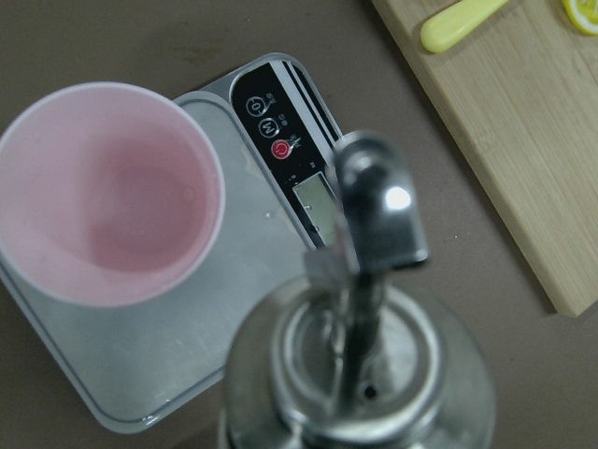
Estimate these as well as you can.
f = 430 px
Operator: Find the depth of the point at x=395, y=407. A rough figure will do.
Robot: 13 cm
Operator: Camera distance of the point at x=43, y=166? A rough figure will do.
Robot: 16 cm
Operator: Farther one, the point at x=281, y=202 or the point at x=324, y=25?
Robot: The point at x=324, y=25
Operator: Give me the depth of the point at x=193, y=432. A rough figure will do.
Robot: 27 cm
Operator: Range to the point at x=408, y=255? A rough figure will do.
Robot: 11 cm
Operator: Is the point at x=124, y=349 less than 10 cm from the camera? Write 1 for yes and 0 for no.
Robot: 0
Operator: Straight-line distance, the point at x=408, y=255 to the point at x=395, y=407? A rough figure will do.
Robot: 5 cm
